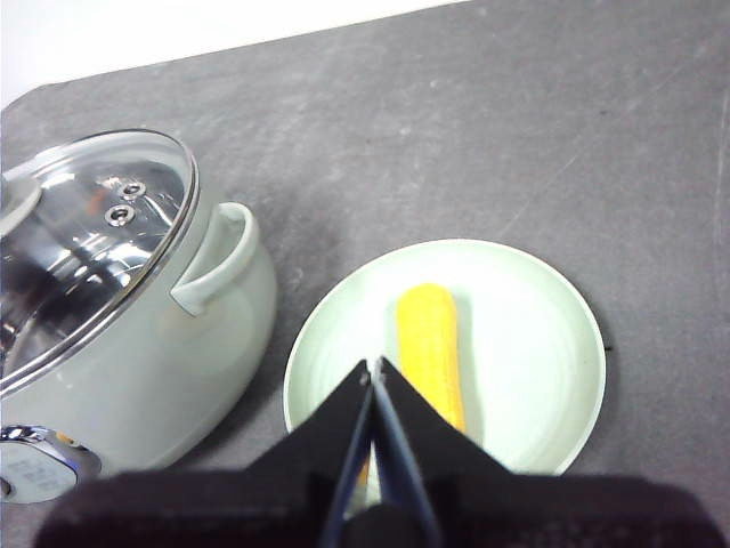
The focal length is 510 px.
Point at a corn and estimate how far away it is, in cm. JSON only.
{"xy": [427, 308], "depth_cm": 33.0}
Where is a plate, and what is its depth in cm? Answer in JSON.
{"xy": [530, 345], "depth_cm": 33.0}
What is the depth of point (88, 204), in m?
0.426
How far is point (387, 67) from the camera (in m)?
0.634
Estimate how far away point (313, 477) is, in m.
0.061
